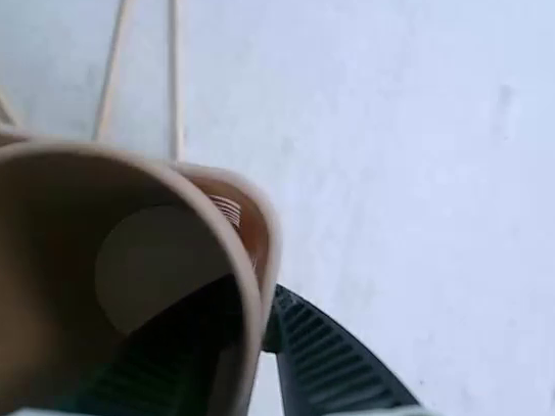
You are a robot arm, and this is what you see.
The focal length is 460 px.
The photo places point column 385, row 287 at a depth of 30.7 centimetres.
From the lens, point column 451, row 350 is about 31.7 centimetres away.
The segment joining point column 508, row 148 and point column 451, row 350 has a length of 14.2 centimetres.
Along the camera's viewing axis, point column 508, row 148 is 32.9 centimetres out.
In this image, the depth of point column 229, row 164 is roughly 28.6 centimetres.
Between point column 344, row 259 and point column 385, row 287, the distance is 3.4 centimetres.
Taking depth into account, point column 389, row 274 and point column 229, row 164 are 12.7 centimetres apart.
